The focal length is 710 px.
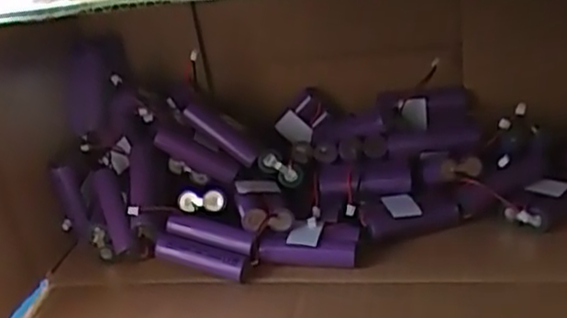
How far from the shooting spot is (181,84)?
0.542 metres

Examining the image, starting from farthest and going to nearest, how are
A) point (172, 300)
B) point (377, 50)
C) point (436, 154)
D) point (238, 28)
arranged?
point (238, 28), point (377, 50), point (436, 154), point (172, 300)

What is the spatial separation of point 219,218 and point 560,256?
22.5cm

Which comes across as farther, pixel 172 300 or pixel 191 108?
pixel 191 108

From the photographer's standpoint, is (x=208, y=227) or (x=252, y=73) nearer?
(x=208, y=227)

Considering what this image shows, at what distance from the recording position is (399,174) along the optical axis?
0.513 meters

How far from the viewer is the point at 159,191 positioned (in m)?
0.519

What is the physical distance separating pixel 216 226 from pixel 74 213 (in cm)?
11.9

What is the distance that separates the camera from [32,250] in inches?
19.25

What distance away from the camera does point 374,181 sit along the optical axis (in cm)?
51.3

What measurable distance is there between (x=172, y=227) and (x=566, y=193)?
0.274 m

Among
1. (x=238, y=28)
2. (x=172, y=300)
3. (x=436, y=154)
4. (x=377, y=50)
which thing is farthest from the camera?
(x=238, y=28)

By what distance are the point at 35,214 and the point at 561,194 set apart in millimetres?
364

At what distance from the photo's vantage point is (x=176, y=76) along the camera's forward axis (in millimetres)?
538

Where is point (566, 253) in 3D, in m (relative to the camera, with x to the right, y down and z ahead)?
(0.180, 0.060, 0.455)

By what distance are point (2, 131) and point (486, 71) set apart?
38.4 cm

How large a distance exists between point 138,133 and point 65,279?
0.122 meters

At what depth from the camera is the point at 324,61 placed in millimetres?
583

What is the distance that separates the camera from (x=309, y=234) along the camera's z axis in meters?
0.479

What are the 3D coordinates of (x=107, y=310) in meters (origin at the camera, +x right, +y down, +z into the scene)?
(-0.118, 0.101, 0.468)

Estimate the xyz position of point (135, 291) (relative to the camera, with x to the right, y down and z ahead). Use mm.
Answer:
(-103, 92, 487)

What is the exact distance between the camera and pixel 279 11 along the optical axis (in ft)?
1.916
